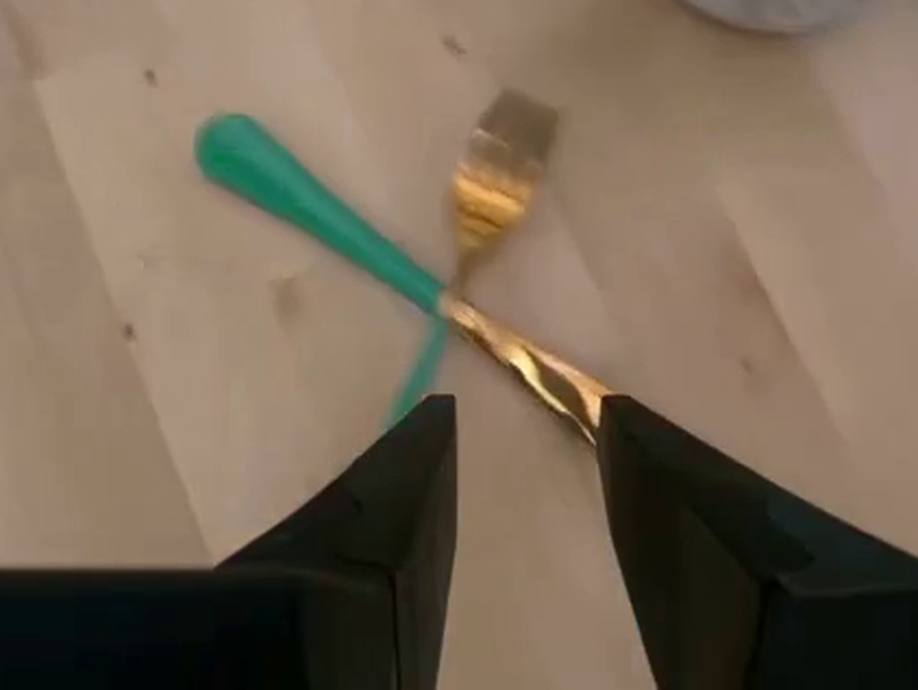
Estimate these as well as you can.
fingertip centering move for the teal handle at pixel (246, 159) - Left: 8 cm and up: 2 cm.
the teal handle at pixel (246, 159) approach depth from the jaw tips - 13 cm.
